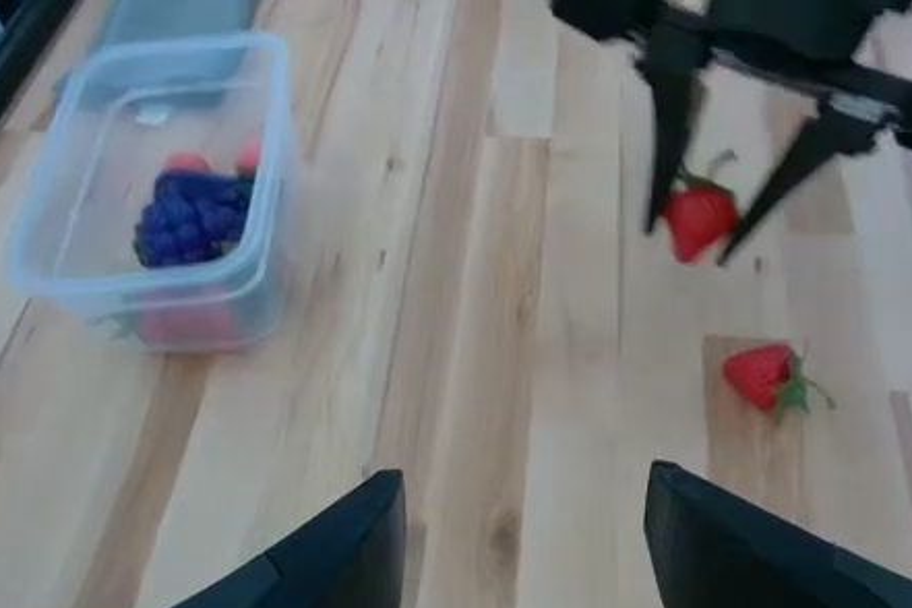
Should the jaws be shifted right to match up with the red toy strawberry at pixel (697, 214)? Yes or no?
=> yes
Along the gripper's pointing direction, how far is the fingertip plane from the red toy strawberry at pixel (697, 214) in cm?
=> 22.3 centimeters
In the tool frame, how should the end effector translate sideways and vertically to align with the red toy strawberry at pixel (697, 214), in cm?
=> 10.0 centimeters to the right / 2.2 centimeters up
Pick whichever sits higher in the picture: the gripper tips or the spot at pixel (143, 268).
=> the spot at pixel (143, 268)
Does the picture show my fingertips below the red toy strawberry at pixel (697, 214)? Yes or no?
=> yes
